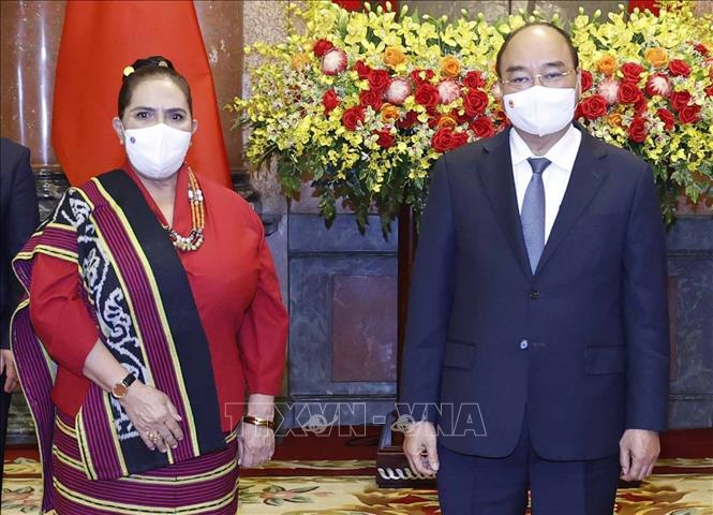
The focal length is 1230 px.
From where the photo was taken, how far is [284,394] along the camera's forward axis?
661 cm

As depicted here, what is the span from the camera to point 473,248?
3059 mm

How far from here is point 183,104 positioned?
3102 millimetres

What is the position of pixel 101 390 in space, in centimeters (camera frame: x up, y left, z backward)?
(-31, 61, -293)

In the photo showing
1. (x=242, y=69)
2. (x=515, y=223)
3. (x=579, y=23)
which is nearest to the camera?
(x=515, y=223)

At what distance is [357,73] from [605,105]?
0.96m

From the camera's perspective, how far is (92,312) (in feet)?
9.67

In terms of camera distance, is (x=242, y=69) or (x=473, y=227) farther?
(x=242, y=69)

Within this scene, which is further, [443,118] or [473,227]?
[443,118]

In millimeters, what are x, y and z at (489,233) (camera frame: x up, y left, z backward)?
(60, -328, -3043)

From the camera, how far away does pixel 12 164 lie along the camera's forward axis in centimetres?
412

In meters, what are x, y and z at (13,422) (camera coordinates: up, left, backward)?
(-0.83, 1.73, -6.20)

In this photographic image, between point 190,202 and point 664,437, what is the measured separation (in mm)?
4043

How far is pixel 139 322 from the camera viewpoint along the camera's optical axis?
9.53 ft

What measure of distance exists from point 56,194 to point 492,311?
142 inches

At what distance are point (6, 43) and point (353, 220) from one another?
2.01 metres

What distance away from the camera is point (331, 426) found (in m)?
6.64

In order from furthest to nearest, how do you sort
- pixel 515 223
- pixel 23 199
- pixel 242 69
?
pixel 242 69, pixel 23 199, pixel 515 223

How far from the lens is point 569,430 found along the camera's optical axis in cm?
299

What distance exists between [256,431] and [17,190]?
148 cm

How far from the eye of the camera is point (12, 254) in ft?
13.5

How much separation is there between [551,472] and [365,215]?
2.32m
